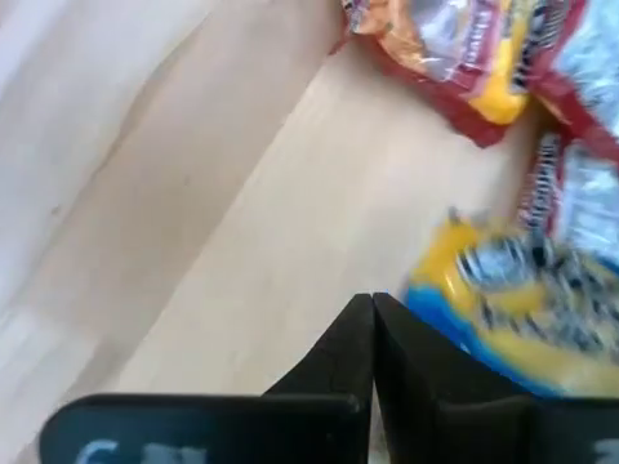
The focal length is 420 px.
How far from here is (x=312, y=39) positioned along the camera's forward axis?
17.9 centimetres

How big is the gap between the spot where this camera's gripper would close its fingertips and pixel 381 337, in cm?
2.5

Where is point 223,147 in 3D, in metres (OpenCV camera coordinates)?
(-0.034, -0.034, 0.172)

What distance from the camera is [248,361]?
19.2cm

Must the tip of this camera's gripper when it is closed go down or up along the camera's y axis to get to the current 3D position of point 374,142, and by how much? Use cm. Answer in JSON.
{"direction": "up", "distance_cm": 6.3}

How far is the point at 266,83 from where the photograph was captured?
0.174 metres

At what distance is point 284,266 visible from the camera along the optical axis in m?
0.192

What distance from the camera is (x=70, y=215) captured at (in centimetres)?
15.4

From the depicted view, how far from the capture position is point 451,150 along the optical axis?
0.722 ft

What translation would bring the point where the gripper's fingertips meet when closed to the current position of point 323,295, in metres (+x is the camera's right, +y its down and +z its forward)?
(-0.009, 0.011, 0.094)

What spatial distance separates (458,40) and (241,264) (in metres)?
0.132

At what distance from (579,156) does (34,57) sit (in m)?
0.261

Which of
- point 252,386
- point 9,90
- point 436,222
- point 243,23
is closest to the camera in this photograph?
point 9,90

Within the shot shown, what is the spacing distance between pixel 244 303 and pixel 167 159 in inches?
2.72

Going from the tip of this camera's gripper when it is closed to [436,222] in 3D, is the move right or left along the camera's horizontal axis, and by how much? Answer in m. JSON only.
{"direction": "right", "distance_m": 0.054}

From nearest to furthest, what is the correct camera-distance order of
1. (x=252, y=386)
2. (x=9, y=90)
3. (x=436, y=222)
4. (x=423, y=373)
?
(x=423, y=373) < (x=9, y=90) < (x=252, y=386) < (x=436, y=222)

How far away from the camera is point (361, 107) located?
194mm

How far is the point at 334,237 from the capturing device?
0.200 m

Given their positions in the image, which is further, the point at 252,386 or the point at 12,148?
the point at 252,386

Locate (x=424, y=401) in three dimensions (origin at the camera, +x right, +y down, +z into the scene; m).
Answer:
(0.017, 0.025, 0.061)

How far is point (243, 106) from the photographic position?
172 millimetres

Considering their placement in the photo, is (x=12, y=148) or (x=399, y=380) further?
(x=12, y=148)

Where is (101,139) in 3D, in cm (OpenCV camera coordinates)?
(-7.5, -3.3, 15.4)

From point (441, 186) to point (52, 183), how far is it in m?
0.176

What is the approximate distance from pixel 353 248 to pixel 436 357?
0.137m

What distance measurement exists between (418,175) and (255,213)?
0.289ft

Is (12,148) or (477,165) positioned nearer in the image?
(12,148)
